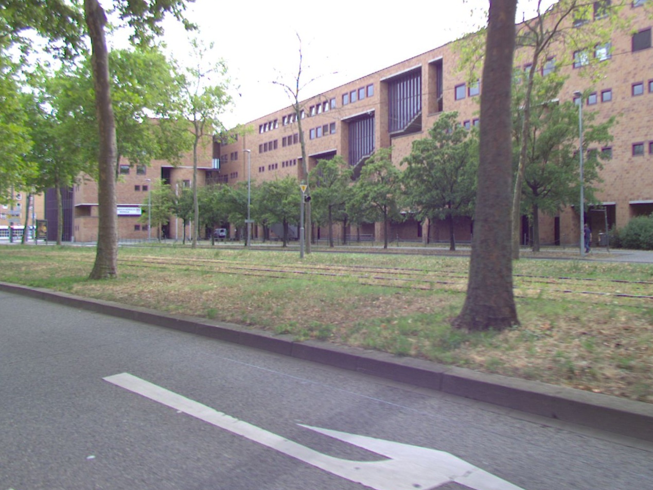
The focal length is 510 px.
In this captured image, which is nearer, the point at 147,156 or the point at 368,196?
the point at 368,196

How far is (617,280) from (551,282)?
173cm

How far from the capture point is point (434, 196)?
1258 inches

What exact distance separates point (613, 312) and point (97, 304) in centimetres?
871

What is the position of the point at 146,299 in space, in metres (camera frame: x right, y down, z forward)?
(-3.31, 0.97, 9.93)

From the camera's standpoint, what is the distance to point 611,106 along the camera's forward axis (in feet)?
124

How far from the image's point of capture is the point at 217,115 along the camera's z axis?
32.7m

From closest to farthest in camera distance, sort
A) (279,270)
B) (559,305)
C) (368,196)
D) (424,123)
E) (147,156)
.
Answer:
(559,305) < (279,270) < (368,196) < (147,156) < (424,123)

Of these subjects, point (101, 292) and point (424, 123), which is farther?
point (424, 123)

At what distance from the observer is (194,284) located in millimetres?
12726

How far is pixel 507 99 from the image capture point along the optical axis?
553 centimetres

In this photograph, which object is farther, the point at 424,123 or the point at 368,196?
the point at 424,123

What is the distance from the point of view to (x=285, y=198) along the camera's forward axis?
4707cm

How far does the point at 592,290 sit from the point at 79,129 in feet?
139

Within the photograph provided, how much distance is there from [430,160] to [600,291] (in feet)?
72.4

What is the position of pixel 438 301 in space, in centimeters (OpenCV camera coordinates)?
(189, 92, 855)

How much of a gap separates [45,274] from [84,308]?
819cm

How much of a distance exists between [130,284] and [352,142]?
58.0 m

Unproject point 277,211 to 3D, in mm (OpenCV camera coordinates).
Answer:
(-3949, -2746, 42954)

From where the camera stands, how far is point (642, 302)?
899 centimetres

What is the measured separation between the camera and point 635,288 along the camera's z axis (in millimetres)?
11018

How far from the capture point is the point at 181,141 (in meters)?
43.2

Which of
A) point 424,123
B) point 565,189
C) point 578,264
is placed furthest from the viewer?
point 424,123
